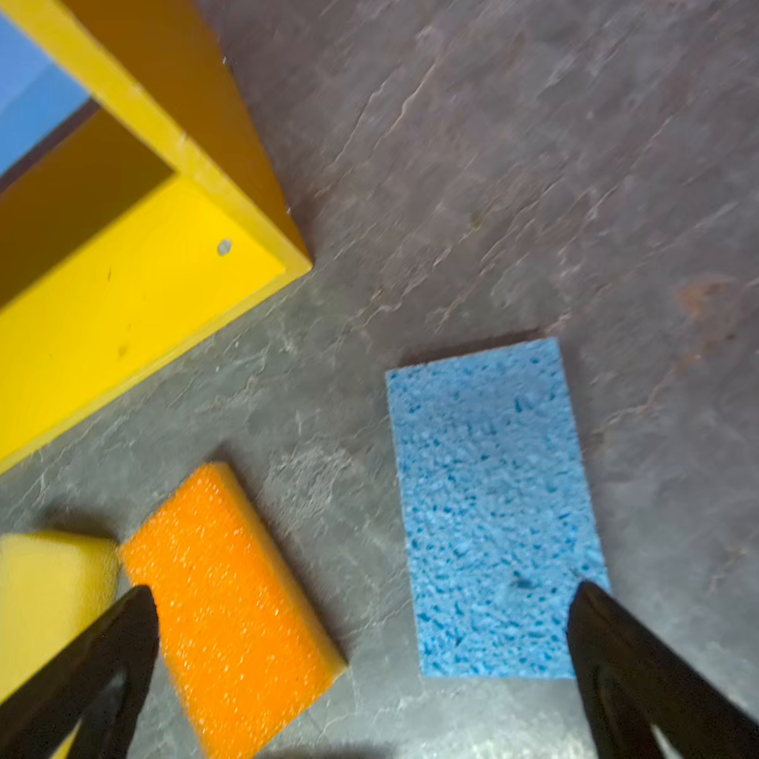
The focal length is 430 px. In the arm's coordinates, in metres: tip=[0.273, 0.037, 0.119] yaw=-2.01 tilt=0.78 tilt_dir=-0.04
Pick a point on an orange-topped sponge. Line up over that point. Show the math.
Orange-topped sponge: at (252, 657)
Spot straight below the gripper: (440, 552)
Offset right in the picture ~ -0.086 m
Offset up in the picture ~ -0.047 m
Picture right, in the arm's axes = (cos(yaw), sin(yaw)) = (cos(-2.01), sin(-2.01)) = (-0.425, -0.905)
Picture up, in the arm's axes = (-sin(yaw), cos(yaw)) = (0.905, -0.425)
Move = offset right * picture right + offset up * picture up = -0.086 * (-0.425, -0.905) + (-0.047) * (0.905, -0.425) = (-0.006, 0.098) m
Target = tip + move = (0.273, 0.037) + (-0.006, 0.098) = (0.267, 0.135) m
Length of the move = sqrt((-0.006)**2 + 0.098**2) = 0.098 m
Already lined up (within 0.02 m)? 0.098 >= 0.02, so no
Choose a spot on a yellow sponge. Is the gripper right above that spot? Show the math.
Yellow sponge: at (54, 570)
Spot straight below the gripper: (440, 552)
Offset right in the picture ~ -0.209 m
Offset up in the picture ~ -0.019 m
Picture right, in the arm's axes = (cos(yaw), sin(yaw)) = (cos(-2.01), sin(-2.01)) = (-0.425, -0.905)
Picture up, in the arm's axes = (-sin(yaw), cos(yaw)) = (0.905, -0.425)
Move = offset right * picture right + offset up * picture up = -0.209 * (-0.425, -0.905) + (-0.019) * (0.905, -0.425) = (0.072, 0.197) m
Target = tip + move = (0.273, 0.037) + (0.072, 0.197) = (0.345, 0.234) m
Length of the move = sqrt(0.072**2 + 0.197**2) = 0.210 m
Lined up (within 0.02 m)? 0.210 >= 0.02, so no
